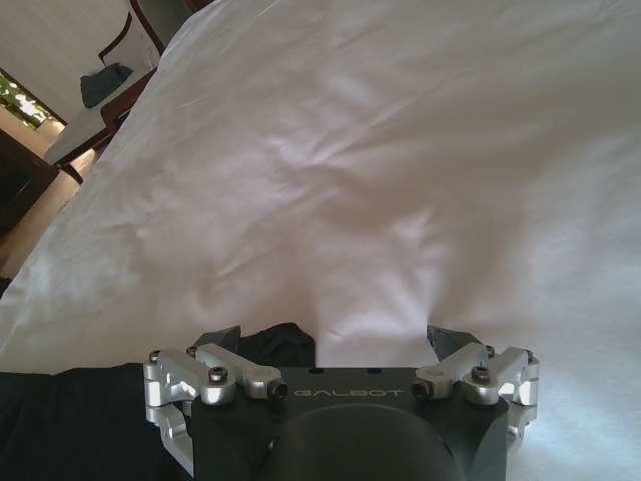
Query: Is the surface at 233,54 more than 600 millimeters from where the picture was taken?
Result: Yes
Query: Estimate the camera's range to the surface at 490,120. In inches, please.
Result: 11.3 inches.
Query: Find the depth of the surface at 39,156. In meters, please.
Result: Roughly 4.342 meters.
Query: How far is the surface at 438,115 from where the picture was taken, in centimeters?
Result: I'd estimate 32.7 centimeters.
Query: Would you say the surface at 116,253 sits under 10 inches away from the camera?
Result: No
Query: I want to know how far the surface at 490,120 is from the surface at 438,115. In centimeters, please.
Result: The distance is about 5.0 centimeters.
